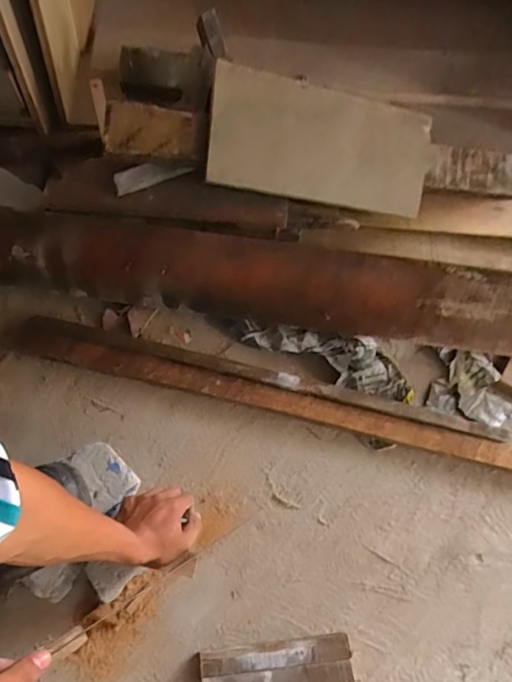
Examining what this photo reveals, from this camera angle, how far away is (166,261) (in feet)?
2.46

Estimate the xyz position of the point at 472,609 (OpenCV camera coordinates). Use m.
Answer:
(0.309, 0.390, 0.632)

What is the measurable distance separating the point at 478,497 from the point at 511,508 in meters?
0.05

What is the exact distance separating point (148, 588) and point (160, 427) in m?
0.24

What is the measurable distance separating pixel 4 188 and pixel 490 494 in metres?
0.92

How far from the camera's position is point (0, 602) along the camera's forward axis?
54.5cm

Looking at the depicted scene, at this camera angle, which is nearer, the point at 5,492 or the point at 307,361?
the point at 5,492

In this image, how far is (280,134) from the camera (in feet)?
2.43

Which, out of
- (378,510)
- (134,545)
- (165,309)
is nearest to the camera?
(134,545)

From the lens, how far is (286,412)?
0.72 metres

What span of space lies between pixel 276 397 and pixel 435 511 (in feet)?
0.96

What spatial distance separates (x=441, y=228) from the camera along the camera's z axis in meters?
0.89

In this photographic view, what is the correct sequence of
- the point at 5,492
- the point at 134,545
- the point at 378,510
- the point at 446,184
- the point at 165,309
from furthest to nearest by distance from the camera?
the point at 446,184, the point at 165,309, the point at 378,510, the point at 134,545, the point at 5,492

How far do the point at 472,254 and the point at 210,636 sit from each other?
75.5 cm

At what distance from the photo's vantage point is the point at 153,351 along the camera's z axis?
2.376ft

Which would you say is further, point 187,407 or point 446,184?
point 446,184

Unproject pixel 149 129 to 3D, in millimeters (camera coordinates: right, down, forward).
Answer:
(-153, -274, 691)

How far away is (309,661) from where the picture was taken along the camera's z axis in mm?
551

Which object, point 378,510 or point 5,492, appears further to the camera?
point 378,510

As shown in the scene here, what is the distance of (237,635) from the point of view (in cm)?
56.9

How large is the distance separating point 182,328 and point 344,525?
16.05 inches

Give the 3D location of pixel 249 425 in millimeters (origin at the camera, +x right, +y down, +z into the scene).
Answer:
(-14, 141, 718)

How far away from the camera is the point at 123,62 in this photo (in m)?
0.90
